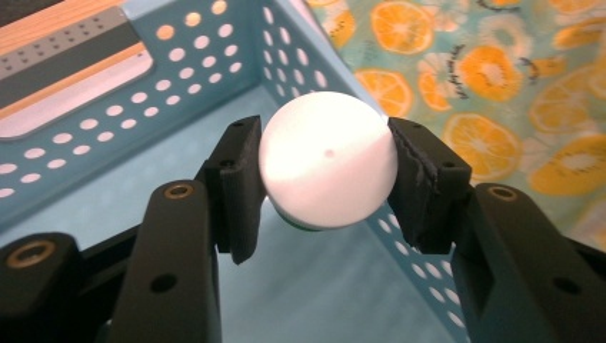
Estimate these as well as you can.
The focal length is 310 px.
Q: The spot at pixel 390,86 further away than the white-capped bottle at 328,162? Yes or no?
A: Yes
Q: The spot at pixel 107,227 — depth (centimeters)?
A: 18.7 centimeters
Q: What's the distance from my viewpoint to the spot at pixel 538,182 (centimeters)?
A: 20.0 centimeters
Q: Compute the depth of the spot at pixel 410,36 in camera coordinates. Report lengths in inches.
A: 9.5 inches
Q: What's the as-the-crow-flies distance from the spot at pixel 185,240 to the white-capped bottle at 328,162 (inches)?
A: 1.6 inches
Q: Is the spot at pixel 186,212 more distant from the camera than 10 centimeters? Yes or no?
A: No
